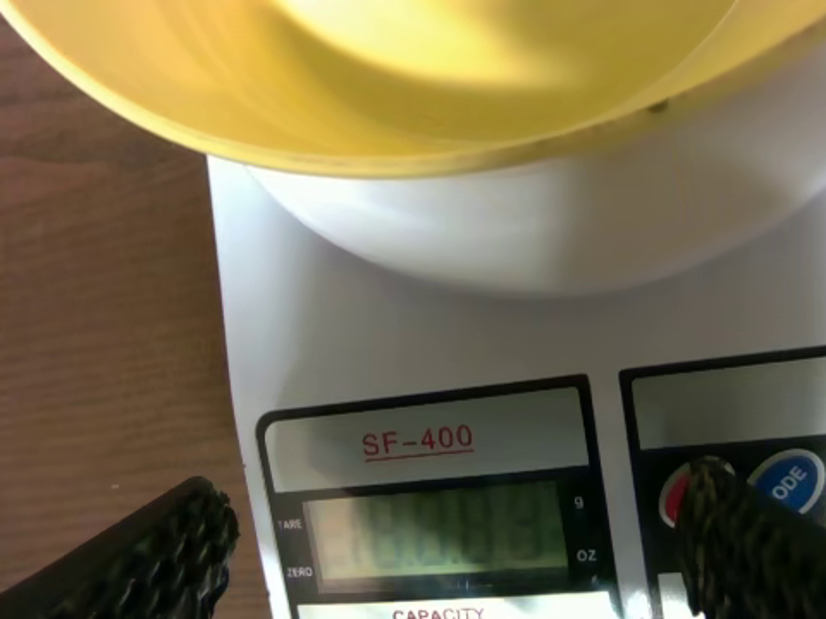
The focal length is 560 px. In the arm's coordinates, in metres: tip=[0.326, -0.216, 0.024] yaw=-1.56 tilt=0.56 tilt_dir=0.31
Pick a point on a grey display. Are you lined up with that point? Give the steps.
Grey display: pixel (441, 528)
Going straight down, the gripper lands at: (461, 489)
Error right in the image ≈ -0.004 m
Error up in the image ≈ -0.009 m
Image right, in the arm's axes = (cos(yaw), sin(yaw)) = (cos(-1.56), sin(-1.56)) = (0.011, -1.000)
Image up, in the arm's axes = (-sin(yaw), cos(yaw)) = (1.000, 0.011)
Move = error right * image right + error up * image up = -0.004 * (0.011, -1.000) + (-0.009) * (1.000, 0.011) = (-0.009, 0.004) m
New position = tip + move = (0.326, -0.216) + (-0.009, 0.004) = (0.317, -0.212) m
Distance to move = sqrt((-0.009)^2 + 0.004^2) = 0.010 m
Lined up (within 0.02 m)? 0.010 < 0.02, so yes
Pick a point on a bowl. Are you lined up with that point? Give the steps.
Bowl: pixel (363, 86)
Going straight down, the gripper lands at: (461, 489)
Error right in the image ≈ -0.014 m
Error up in the image ≈ 0.071 m
Image right, in the arm's axes = (cos(yaw), sin(yaw)) = (cos(-1.56), sin(-1.56)) = (0.011, -1.000)
Image up, in the arm's axes = (-sin(yaw), cos(yaw)) = (1.000, 0.011)
Move = error right * image right + error up * image up = -0.014 * (0.011, -1.000) + 0.071 * (1.000, 0.011) = (0.071, 0.015) m
New position = tip + move = (0.326, -0.216) + (0.071, 0.015) = (0.397, -0.201) m
Distance to move = sqrt(0.071^2 + 0.015^2) = 0.073 m
Lined up (within 0.02 m)? 0.073 >= 0.02, so no
